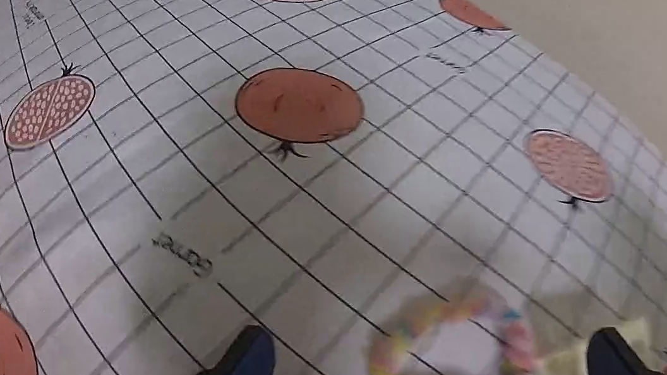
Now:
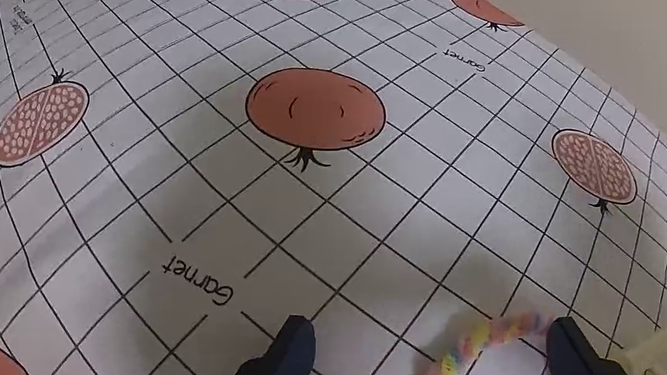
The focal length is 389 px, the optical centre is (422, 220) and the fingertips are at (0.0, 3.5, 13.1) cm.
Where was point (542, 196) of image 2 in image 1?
[510, 191]
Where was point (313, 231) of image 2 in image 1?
[287, 215]
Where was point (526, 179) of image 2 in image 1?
[495, 175]
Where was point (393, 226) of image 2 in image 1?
[361, 213]
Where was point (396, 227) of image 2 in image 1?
[364, 214]
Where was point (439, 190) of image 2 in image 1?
[407, 182]
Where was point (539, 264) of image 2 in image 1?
[500, 254]
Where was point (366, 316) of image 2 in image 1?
[329, 292]
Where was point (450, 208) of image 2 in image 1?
[416, 198]
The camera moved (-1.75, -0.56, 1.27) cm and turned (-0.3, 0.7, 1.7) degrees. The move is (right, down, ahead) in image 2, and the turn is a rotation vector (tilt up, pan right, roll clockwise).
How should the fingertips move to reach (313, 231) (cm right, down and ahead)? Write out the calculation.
Same point in image 1: (287, 215)
Lens distortion: too large to triangulate
Depth by eye ≈ 14.2 cm
Right of the camera = (x − centre x) × depth ÷ focal length = (313 − 422) × 14.2 ÷ 389 = -4.0 cm
Down from the camera = (y − centre y) × depth ÷ focal length = (231 − 220) × 14.2 ÷ 389 = 0.4 cm
Offset = (right, down, depth) − fingertips = (-4.0, 0.4, 14.2) − (0.0, 3.5, 13.1) = (-4.0, -3.1, 1.1) cm
Between the fingers? no
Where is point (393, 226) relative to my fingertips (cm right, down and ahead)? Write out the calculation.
Same point in image 1: (361, 213)
Lens distortion: small
Corrected for the turn = (361, 213) rotated by (0.3, -0.7, -1.7) degrees = (356, 213)
Shift in x = 356 − 393 = -37 px
Pixels from centre = 356 − 422 = -66 px
Depth = (focal length × move right − pixels from centre × move ahead) ÷ shift = (389 × (-1.75) − (-66) × 1.27) ÷ (-37) = (-680.75 − (-83.82)) ÷ (-37) = -596.93 ÷ (-37) = 16.1 cm
Right of the camera = (x − centre x) × depth ÷ focal length = (393 − 422) × 16.1 ÷ 389 = -1.2 cm
Down from the camera = (y − centre y) × depth ÷ focal length = (226 − 220) × 16.1 ÷ 389 = 0.2 cm
Offset = (right, down, depth) − fingertips = (-1.2, 0.2, 16.1) − (0.0, 3.5, 13.1) = (-1.2, -3.3, 3.0) cm
Between the fingers? no
